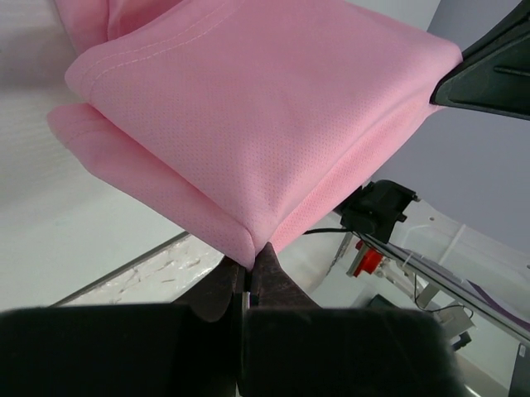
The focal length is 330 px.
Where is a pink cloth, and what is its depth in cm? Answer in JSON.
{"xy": [238, 115], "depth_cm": 12.1}
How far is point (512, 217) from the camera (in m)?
0.65
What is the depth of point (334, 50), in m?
0.15
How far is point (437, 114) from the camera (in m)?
0.66
